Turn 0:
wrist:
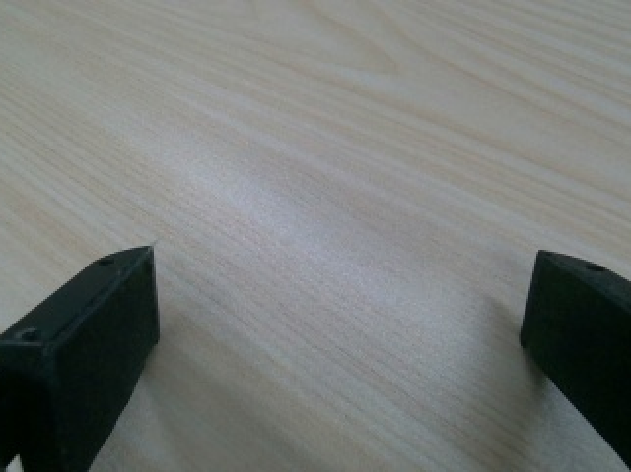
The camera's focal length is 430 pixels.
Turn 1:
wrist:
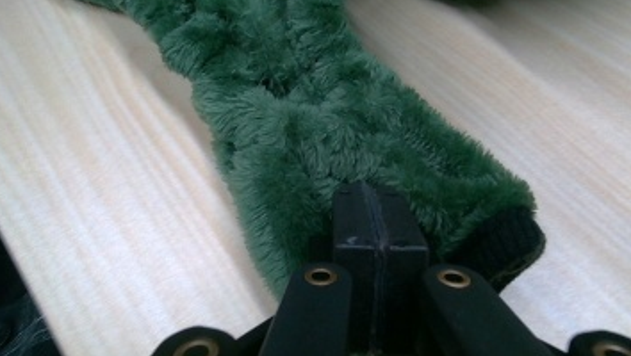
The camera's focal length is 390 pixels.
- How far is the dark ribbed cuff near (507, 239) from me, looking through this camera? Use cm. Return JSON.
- {"estimate_cm": 7.8}
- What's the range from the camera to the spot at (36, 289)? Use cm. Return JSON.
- {"estimate_cm": 11.7}
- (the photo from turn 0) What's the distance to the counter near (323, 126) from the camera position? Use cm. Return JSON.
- {"estimate_cm": 13.2}
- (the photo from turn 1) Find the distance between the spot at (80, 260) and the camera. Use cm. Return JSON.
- {"estimate_cm": 12.0}
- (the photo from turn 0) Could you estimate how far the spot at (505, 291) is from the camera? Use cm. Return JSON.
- {"estimate_cm": 10.9}
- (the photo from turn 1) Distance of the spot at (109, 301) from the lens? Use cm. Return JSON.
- {"estimate_cm": 11.4}
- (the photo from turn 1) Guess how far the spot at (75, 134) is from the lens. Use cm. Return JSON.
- {"estimate_cm": 13.8}
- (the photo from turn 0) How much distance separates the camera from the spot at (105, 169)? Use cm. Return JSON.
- {"estimate_cm": 12.2}
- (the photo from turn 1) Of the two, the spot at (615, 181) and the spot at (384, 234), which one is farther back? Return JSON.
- {"estimate": "spot at (615, 181)"}
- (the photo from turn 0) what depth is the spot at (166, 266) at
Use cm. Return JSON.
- {"estimate_cm": 10.9}
